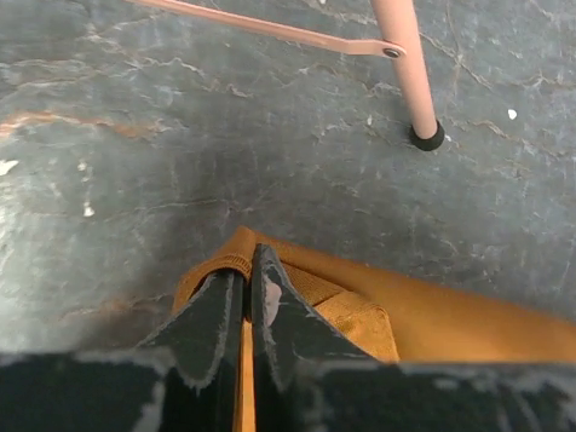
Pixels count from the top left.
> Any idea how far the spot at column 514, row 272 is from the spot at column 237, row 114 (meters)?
around 0.230 m
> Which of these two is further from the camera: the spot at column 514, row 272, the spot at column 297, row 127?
the spot at column 514, row 272
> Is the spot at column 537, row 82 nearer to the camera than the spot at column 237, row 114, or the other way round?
the spot at column 237, row 114
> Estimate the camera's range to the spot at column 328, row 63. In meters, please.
around 0.319 m
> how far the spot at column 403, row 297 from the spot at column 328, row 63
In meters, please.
around 0.150 m
